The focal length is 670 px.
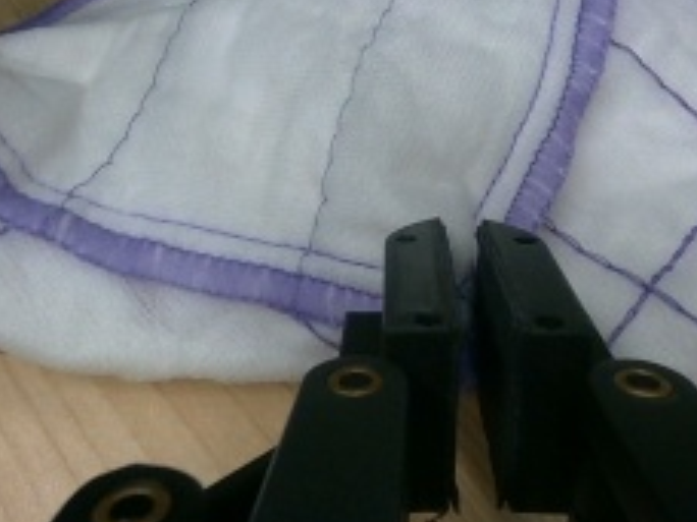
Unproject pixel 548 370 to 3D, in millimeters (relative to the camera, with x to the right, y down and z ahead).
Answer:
(22, 12, 73)

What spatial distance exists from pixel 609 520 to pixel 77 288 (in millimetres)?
82

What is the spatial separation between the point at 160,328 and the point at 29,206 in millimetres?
29

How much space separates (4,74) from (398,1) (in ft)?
0.264

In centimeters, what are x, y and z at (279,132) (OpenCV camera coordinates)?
(-1.2, -2.3, 12.2)

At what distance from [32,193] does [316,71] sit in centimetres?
5.9

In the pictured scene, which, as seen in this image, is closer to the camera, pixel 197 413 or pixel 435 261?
pixel 435 261

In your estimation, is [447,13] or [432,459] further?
[447,13]

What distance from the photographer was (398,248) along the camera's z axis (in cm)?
9.2

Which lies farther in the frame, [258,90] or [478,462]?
[258,90]

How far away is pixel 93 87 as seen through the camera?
13.7 cm

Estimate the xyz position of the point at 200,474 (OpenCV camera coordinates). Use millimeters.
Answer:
(-25, 36, 115)

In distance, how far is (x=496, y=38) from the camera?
0.447ft

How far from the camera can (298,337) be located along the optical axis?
9.9cm

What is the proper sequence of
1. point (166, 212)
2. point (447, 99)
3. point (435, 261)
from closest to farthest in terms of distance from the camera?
point (435, 261)
point (166, 212)
point (447, 99)

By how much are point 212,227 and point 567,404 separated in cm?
6.1

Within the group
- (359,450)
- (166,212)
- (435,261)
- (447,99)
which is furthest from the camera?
(447,99)

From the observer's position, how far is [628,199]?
0.419 ft

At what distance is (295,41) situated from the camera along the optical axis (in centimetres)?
14.1

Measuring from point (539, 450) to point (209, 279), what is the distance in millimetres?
64

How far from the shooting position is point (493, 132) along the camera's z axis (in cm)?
12.3

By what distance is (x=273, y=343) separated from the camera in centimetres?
10.3

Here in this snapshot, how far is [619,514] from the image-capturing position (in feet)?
0.215
